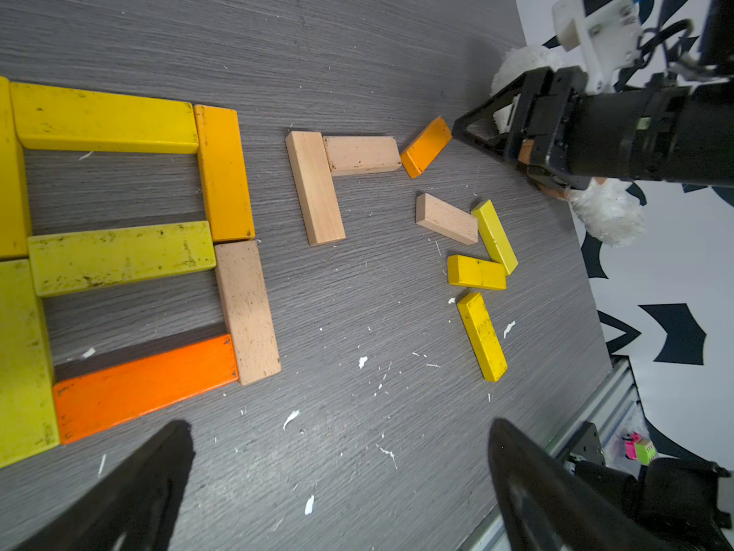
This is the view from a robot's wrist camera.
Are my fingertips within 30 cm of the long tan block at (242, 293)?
yep
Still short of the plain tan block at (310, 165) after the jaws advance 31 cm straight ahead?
nope
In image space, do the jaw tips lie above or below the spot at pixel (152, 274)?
below
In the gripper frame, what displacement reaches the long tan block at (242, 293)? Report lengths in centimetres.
left: 6.0 cm, then down: 2.3 cm, then forward: 11.7 cm
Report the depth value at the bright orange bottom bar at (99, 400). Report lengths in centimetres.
16.3 cm
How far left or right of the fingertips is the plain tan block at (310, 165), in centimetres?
left: 1.7 cm
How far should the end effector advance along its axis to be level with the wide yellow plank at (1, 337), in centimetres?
5.5 cm
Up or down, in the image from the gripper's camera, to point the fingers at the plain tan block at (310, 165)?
up
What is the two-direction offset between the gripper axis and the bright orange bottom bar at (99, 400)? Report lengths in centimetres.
left: 12.3 cm, then down: 4.5 cm
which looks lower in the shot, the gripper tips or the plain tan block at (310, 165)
the gripper tips
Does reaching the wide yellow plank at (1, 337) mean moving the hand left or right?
left
